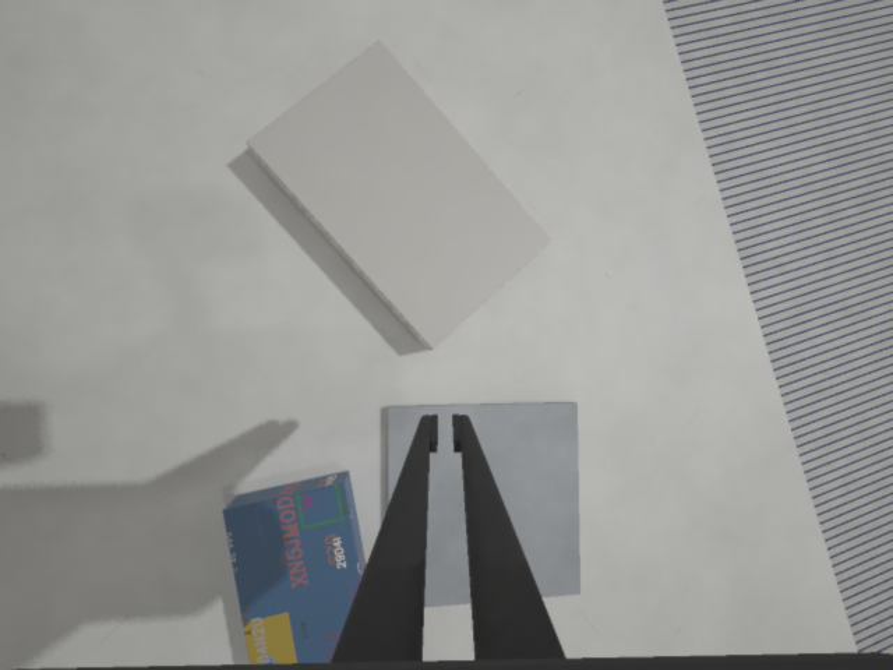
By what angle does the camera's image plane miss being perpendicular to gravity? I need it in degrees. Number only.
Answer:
8
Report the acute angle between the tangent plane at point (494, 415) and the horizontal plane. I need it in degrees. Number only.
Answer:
0
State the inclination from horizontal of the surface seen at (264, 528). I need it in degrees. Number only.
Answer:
0
